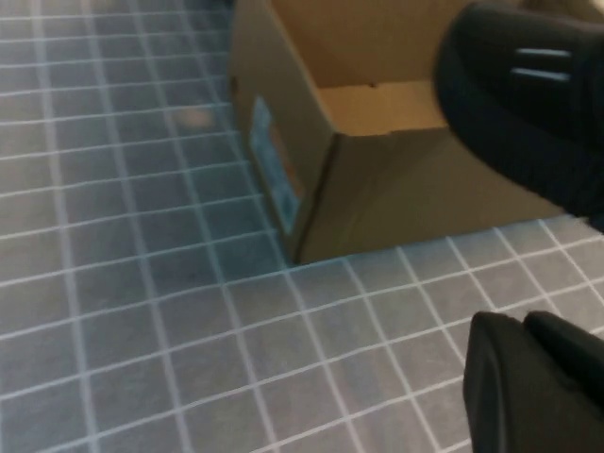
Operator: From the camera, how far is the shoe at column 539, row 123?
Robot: 9 in
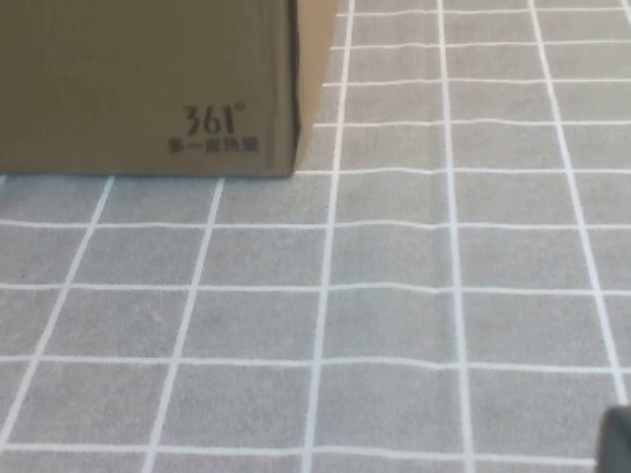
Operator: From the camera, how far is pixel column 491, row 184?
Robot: 16 in
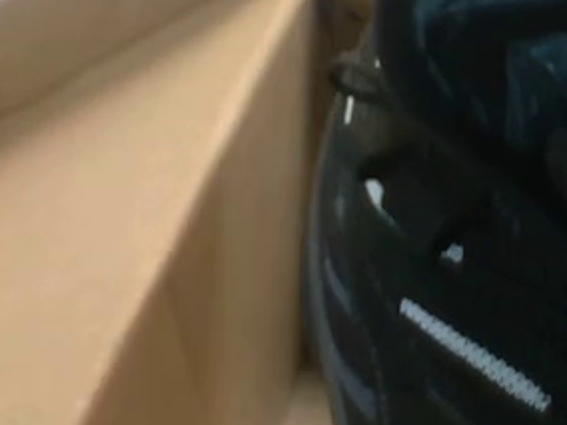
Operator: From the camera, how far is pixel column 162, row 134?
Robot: 13 in
